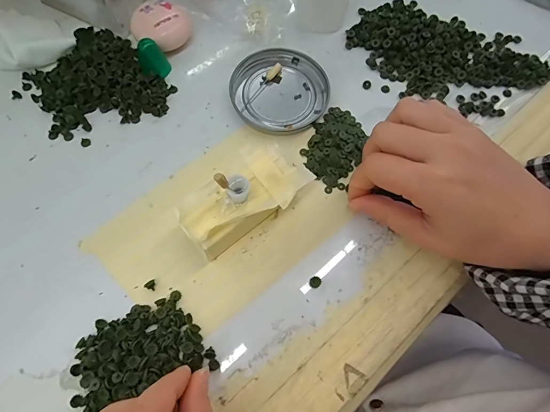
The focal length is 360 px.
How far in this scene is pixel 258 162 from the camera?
0.238 metres

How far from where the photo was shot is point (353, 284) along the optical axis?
246mm

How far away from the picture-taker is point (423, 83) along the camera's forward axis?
0.301 meters

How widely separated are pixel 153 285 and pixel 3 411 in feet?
0.355

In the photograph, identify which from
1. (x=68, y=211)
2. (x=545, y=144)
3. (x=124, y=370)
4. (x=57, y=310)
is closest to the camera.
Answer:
(x=124, y=370)

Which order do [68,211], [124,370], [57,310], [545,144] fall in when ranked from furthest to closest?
[545,144] > [68,211] > [57,310] > [124,370]

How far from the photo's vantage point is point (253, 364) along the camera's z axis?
8.89 inches

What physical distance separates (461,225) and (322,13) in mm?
214

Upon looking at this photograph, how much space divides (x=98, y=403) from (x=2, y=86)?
25.5cm

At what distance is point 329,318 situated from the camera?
9.33 inches

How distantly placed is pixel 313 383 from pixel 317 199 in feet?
0.407

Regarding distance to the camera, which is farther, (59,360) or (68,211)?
(68,211)

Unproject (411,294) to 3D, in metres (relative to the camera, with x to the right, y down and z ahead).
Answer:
(0.094, 0.060, 0.245)

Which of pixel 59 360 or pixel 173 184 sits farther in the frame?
pixel 173 184

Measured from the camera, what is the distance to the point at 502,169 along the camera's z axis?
0.660ft

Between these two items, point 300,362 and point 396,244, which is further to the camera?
point 396,244

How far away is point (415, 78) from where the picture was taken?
0.304 meters

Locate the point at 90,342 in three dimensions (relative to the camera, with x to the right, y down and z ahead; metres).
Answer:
(-0.114, 0.085, 0.222)

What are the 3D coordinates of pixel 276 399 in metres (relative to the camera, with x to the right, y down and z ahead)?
(0.001, 0.119, 0.219)

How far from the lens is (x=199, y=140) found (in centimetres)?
28.1

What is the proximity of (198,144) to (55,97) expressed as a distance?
0.385 feet

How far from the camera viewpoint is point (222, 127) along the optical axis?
0.286 meters

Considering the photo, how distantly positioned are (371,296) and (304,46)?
0.217m
